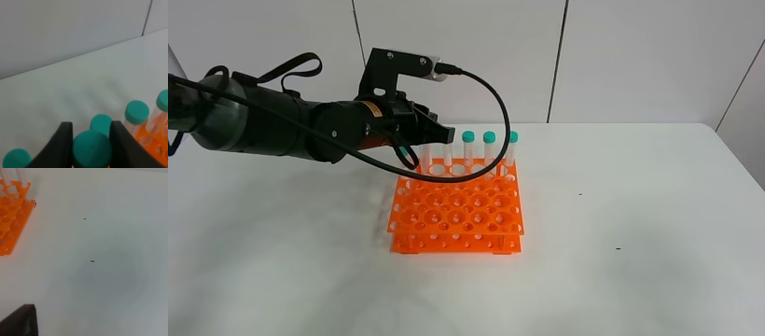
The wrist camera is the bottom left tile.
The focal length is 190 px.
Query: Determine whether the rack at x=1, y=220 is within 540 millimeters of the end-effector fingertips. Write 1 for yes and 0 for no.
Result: 1
